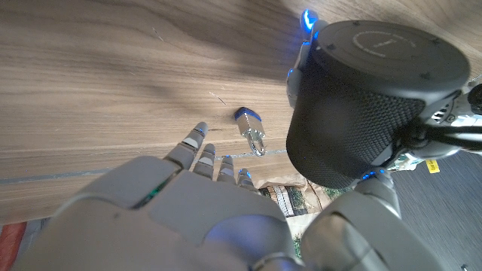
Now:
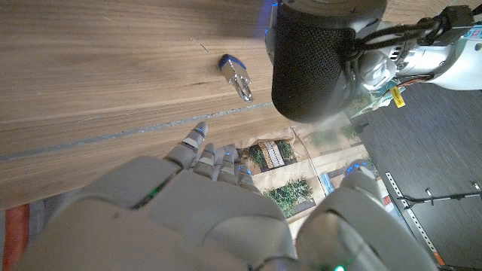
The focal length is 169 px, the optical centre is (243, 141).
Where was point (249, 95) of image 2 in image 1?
[262, 150]
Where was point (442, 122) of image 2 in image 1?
[476, 187]
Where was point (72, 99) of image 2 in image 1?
[87, 136]
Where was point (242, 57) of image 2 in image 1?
[259, 110]
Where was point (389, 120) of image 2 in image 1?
[412, 175]
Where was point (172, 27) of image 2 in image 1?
[193, 83]
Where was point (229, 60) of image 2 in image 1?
[245, 113]
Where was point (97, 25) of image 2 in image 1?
[122, 78]
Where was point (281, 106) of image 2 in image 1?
moved
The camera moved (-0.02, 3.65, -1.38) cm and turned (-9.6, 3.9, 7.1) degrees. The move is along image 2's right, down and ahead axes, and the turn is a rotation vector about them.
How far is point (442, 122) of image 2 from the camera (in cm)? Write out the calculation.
Match in image 1: (476, 187)
Lens distortion: small
Without the rotation = (476, 187) rotated by (9.6, -3.9, -7.1) degrees = (444, 130)
Parallax in y = 130 - 122 = 8 px, too small to triangulate
Estimated depth ~ 165.5 cm
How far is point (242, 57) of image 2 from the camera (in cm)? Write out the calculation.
Match in image 1: (259, 110)
Lens distortion: small, but non-square pixels can throw off triangulation
Estimated depth ~ 29.8 cm
